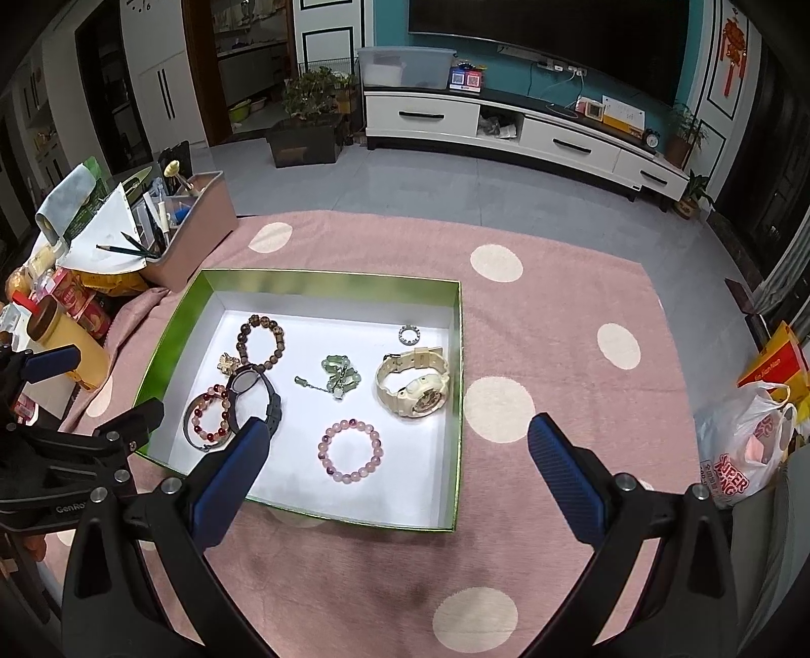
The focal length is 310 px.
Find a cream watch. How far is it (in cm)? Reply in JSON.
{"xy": [423, 396], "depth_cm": 25.1}
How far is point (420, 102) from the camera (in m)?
1.281
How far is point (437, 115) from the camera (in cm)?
133.1
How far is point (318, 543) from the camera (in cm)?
20.6
